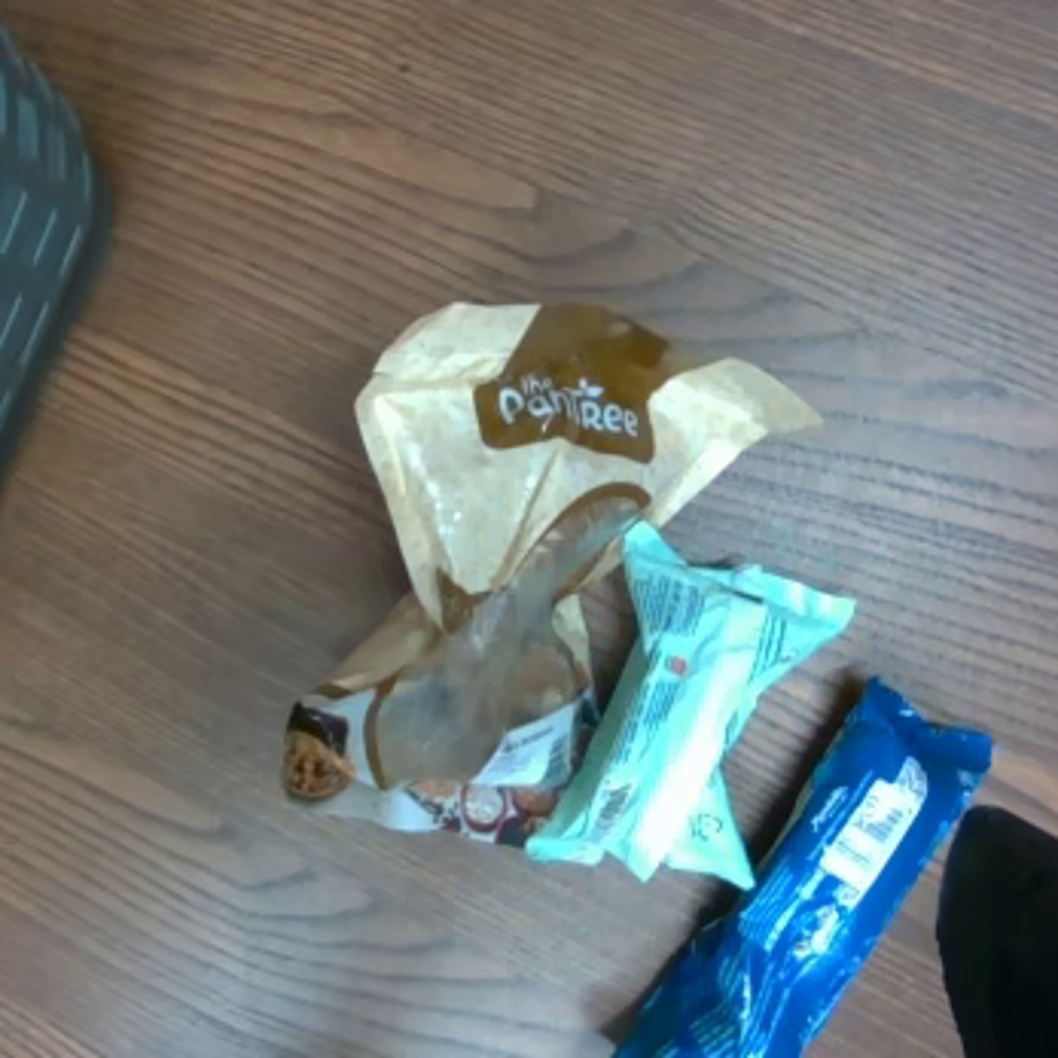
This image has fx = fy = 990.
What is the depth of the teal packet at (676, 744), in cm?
34.6
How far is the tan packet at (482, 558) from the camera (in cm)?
32.0
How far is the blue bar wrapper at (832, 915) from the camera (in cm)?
32.5
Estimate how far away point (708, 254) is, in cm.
37.3
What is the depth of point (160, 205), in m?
0.407
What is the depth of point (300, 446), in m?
0.401
